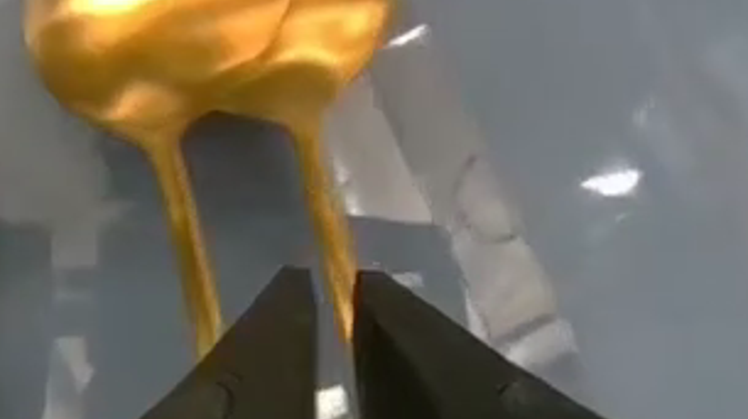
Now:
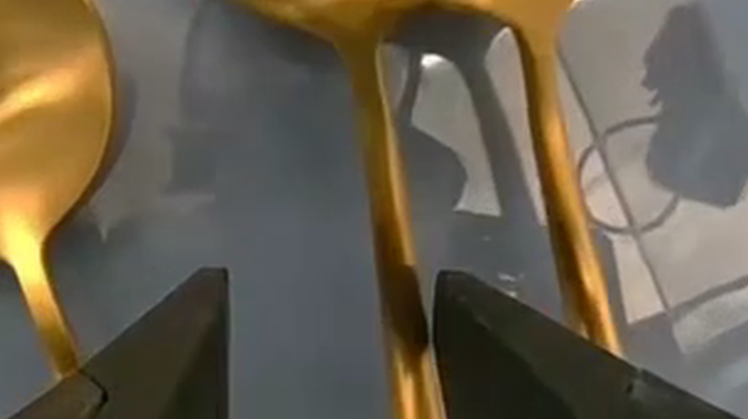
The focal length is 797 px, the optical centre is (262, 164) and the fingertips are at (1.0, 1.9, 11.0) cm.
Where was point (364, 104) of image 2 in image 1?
[169, 189]
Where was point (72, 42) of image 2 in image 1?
out of view
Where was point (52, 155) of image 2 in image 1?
out of view
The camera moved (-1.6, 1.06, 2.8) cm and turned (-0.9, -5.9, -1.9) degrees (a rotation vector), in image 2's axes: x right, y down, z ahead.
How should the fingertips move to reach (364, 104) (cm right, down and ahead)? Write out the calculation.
In image 1: (169, 189)
Lens distortion: small
Without the rotation = (169, 189) rotated by (0.9, 5.9, 1.9) degrees = (251, 175)
Disparity in x = 251 - 364 = -113 px
Pixels from centre = 251 - 262 = -11 px
Depth = (focal length * move right - pixels from centre * move ahead) / disparity = (797 * (-1.6) - (-11) * 2.8) / (-113) = (-1275.2 - (-30.8)) / (-113) = -1244.4 / (-113) = 11.0 cm
Right of the camera = (x - centre x) * depth / focal length = (364 - 262) * 11.0 / 797 = 1.4 cm
Down from the camera = (y - centre y) * depth / focal length = (104 - 164) * 11.0 / 797 = -0.8 cm
From the fingertips = (right, down, depth) - fingertips = (1.4, -0.8, 11.0) - (1.0, 1.9, 11.0) = (0.4, -2.7, 0.0) cm
Between the fingers? no
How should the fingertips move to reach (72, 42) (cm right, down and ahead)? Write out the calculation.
In image 1: out of view, so can't triangulate
Depth ≈ 10.3 cm
Right of the camera = (x - centre x) * depth / focal length = (72 - 262) * 10.3 / 797 = -2.5 cm
Down from the camera = (y - centre y) * depth / focal length = (42 - 164) * 10.3 / 797 = -1.6 cm
From the fingertips = (right, down, depth) - fingertips = (-2.5, -1.6, 10.3) - (1.0, 1.9, 11.0) = (-3.5, -3.5, -0.7) cm
Between the fingers? no
